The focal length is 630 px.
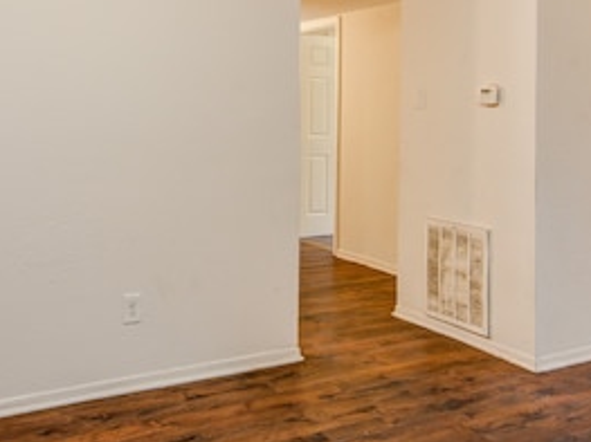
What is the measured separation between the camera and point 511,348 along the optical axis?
12.0 feet

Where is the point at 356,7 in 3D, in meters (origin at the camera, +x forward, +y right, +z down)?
(5.38, 0.51, -1.88)

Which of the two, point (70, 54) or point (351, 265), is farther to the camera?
point (351, 265)

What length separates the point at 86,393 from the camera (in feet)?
9.43

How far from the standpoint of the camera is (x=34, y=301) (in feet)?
8.79

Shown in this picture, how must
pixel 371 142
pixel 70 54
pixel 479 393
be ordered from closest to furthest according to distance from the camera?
pixel 70 54 → pixel 479 393 → pixel 371 142

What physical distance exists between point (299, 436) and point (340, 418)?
0.82ft

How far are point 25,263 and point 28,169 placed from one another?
0.41 meters

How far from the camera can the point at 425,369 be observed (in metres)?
3.49

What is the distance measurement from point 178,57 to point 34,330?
1385 mm

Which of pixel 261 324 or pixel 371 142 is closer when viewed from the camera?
pixel 261 324

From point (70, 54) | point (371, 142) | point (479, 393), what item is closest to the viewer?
point (70, 54)

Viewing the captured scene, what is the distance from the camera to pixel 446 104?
3.82 m

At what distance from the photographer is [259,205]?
323cm

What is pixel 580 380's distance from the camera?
3.48 metres

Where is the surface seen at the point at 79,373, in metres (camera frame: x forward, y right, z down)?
(2.85, -0.98, 0.67)

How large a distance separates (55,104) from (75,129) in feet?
0.46

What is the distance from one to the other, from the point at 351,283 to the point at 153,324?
7.80 feet

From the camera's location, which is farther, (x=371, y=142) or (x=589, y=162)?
(x=371, y=142)

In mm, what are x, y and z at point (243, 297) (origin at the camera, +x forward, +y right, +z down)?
(3260, -282, 365)

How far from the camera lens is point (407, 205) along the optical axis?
416 centimetres

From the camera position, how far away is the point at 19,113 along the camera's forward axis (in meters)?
2.51

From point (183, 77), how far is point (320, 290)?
2.42m
